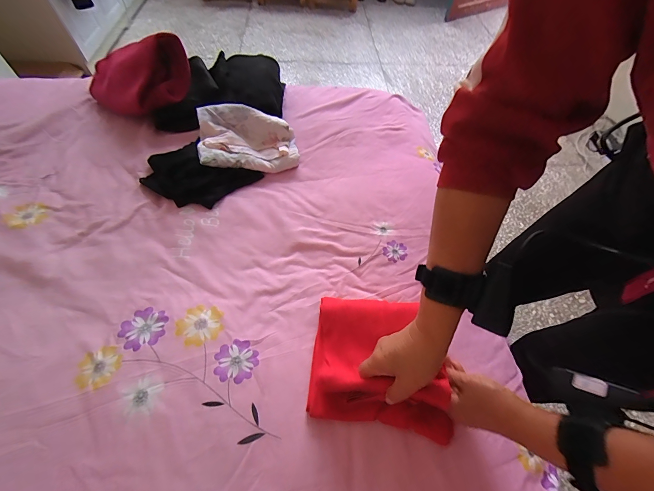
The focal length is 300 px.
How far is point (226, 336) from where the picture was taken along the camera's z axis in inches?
18.09

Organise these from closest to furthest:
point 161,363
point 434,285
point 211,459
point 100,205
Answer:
point 434,285 → point 211,459 → point 161,363 → point 100,205

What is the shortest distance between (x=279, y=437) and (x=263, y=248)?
0.315 meters

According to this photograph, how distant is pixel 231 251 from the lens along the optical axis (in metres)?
0.569

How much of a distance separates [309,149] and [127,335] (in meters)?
0.533

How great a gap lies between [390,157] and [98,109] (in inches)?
28.67

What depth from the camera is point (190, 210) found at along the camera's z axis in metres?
0.600

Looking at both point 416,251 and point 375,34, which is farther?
point 375,34

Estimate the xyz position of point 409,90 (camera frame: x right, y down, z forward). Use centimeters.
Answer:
(49.9, -94.3, 180.9)

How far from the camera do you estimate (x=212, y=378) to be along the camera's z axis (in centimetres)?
42.2

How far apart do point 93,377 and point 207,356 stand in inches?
6.11

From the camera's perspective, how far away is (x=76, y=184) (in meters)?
0.609

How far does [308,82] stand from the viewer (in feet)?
5.944

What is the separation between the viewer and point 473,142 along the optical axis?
27.1cm

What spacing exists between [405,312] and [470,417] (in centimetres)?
14.9

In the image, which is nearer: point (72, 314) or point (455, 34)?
point (72, 314)

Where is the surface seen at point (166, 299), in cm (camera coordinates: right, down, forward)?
(-26.6, 9.0, 49.4)

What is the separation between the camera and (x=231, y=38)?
1.942 meters

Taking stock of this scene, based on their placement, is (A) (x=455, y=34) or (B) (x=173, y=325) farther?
(A) (x=455, y=34)

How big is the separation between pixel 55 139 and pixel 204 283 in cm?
53.4

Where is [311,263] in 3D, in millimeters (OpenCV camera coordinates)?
(-30, 35, 566)

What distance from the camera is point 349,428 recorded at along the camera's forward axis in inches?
15.99

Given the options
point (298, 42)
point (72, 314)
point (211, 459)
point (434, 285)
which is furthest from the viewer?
point (298, 42)
